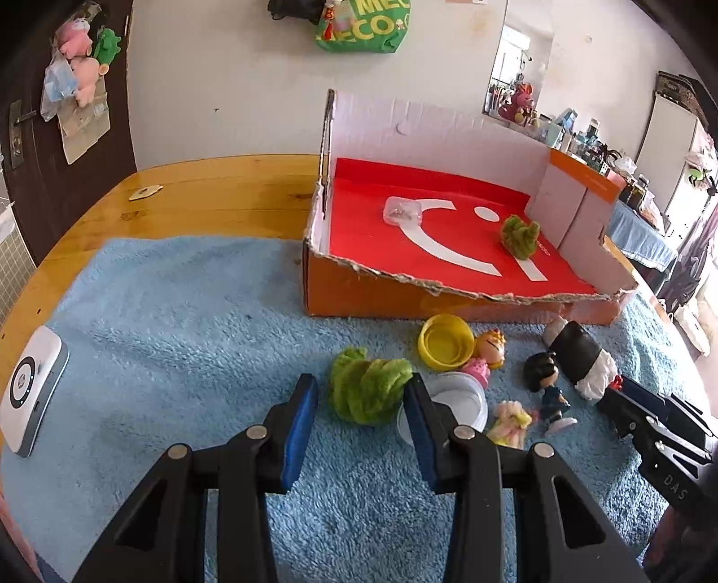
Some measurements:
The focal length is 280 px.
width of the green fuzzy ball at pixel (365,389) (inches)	1.2
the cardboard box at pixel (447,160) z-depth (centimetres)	27.5
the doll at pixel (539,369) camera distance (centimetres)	13.1
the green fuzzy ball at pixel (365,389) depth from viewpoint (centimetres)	10.5
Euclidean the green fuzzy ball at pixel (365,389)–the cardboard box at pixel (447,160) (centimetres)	28.5
